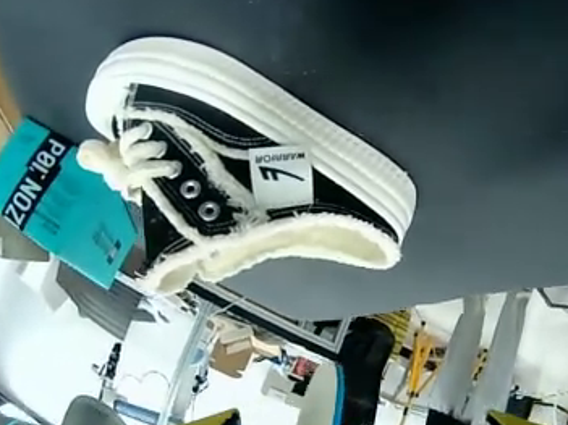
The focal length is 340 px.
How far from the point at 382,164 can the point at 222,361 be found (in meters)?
1.80

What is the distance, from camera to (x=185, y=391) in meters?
1.48

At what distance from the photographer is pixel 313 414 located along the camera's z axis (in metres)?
0.19

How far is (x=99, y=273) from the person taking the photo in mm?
592

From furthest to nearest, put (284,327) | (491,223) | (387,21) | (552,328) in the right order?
1. (552,328)
2. (284,327)
3. (491,223)
4. (387,21)

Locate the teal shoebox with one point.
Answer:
(62, 197)

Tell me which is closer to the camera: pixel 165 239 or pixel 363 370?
pixel 165 239

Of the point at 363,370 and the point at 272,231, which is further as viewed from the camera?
the point at 363,370

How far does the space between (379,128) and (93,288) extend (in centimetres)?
315.7

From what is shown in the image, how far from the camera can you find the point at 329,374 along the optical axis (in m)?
0.20

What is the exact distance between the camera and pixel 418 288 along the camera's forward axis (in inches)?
13.49

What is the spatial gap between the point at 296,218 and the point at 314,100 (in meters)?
0.07

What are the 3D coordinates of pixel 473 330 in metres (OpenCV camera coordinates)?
(1.013, 0.615, 1.542)

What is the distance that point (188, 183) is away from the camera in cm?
18.4

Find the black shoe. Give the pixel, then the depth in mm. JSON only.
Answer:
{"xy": [256, 183], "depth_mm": 186}

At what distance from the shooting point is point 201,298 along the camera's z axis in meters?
1.42

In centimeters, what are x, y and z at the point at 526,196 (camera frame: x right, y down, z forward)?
(14.2, -1.7, 16.6)

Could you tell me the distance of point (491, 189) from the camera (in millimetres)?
181

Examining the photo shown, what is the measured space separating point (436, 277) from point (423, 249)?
1.94 inches
